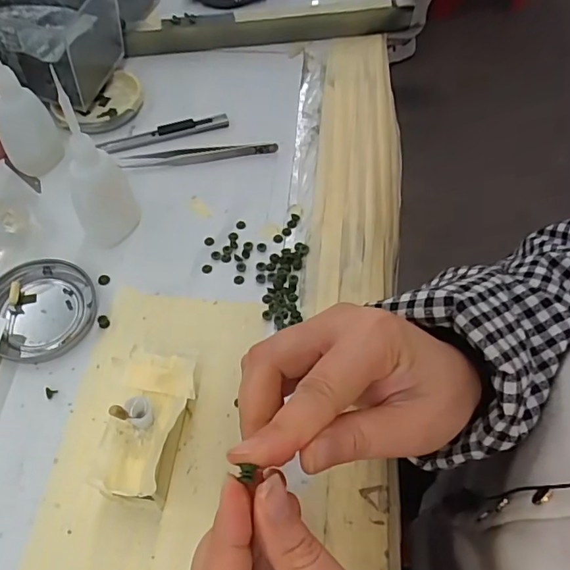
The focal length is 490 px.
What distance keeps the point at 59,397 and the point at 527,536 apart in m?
0.267

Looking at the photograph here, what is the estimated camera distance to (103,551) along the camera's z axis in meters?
0.241

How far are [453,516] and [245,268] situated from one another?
21.6cm

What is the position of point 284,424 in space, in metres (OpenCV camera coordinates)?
(-0.001, 0.052, 0.175)

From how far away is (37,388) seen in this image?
11.46 inches

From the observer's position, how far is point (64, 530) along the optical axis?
0.245m

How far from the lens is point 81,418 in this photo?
0.284 m

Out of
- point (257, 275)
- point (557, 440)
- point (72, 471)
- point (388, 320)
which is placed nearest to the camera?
point (388, 320)

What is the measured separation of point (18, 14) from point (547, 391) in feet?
1.665

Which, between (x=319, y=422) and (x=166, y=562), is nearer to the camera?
(x=319, y=422)

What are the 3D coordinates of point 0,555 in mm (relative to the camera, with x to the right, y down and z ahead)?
(-156, 149, 236)

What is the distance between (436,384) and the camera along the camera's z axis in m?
0.210

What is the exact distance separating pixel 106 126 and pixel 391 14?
289 millimetres

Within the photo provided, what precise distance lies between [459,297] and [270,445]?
125 millimetres

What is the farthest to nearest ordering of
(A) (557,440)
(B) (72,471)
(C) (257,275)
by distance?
1. (C) (257,275)
2. (B) (72,471)
3. (A) (557,440)

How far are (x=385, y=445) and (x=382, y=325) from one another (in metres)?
0.048

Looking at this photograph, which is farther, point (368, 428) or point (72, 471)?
point (72, 471)

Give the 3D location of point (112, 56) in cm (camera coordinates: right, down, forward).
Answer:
(-16.6, -21.1, 47.2)

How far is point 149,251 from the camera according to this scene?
362mm

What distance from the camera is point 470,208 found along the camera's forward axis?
1.709 metres

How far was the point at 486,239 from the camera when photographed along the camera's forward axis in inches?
68.93

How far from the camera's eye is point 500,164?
178.2 cm
